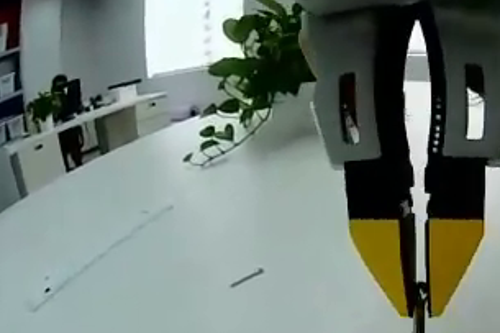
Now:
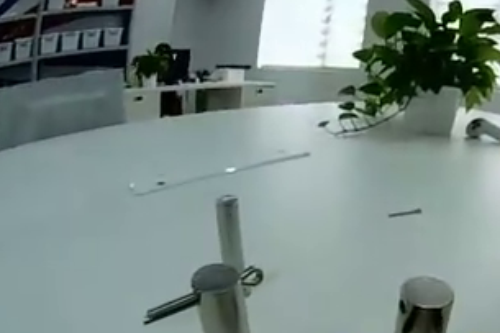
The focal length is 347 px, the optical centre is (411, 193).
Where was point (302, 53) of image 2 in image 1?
[188, 54]
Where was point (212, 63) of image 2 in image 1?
[103, 85]
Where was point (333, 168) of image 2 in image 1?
[191, 222]
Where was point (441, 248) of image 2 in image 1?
[277, 322]
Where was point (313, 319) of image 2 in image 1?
out of view
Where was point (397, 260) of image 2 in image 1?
out of view
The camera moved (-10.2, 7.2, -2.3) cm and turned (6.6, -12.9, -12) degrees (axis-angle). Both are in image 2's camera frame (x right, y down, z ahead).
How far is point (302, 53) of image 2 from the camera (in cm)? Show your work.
Match in image 1: (188, 54)
Lens distortion: too large to triangulate
Estimated depth ≈ 346.6 cm
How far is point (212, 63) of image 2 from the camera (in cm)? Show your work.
Match in image 1: (103, 85)
Lens distortion: too large to triangulate
Estimated depth ≈ 441.9 cm
